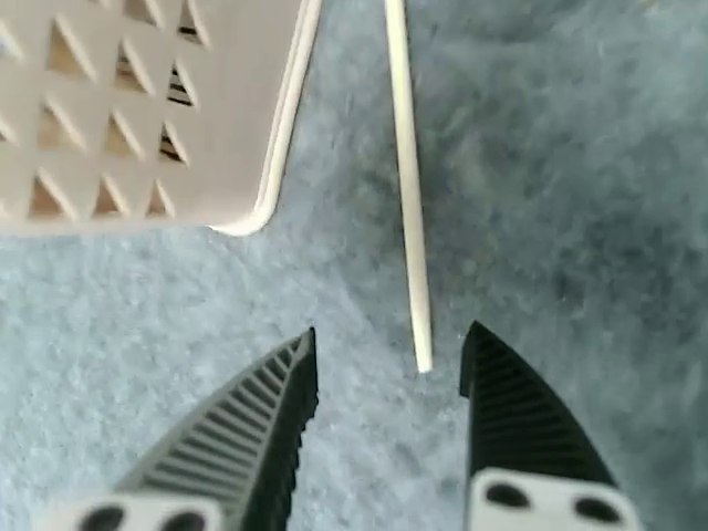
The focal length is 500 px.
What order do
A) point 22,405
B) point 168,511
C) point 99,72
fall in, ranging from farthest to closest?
point 22,405 > point 99,72 > point 168,511

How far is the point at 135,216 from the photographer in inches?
4.94

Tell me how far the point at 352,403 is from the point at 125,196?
0.290 ft

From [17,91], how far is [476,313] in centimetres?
11.5

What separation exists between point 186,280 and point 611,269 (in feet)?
0.45

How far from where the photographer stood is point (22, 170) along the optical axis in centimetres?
9.9

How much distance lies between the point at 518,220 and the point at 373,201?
4.0 cm

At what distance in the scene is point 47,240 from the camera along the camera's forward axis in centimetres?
22.4

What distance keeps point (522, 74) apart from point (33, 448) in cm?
26.8

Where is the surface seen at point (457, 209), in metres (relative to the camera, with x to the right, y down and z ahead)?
(0.031, -0.013, 0.135)

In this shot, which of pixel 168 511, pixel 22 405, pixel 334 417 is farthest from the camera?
pixel 22 405

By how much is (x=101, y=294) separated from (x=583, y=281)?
180 millimetres

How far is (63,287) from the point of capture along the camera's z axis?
0.724 ft

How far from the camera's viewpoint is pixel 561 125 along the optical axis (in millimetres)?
123

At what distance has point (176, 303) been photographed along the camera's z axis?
0.611 ft

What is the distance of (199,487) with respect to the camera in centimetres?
7.9

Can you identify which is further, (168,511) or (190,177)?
(190,177)

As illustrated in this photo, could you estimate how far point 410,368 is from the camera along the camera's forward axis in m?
0.15

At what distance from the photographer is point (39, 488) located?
245 millimetres

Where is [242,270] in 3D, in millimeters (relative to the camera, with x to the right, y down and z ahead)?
(-34, 4, 169)

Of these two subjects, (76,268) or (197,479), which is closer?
(197,479)

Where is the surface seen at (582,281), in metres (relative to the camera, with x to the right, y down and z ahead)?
(0.059, 0.005, 0.125)
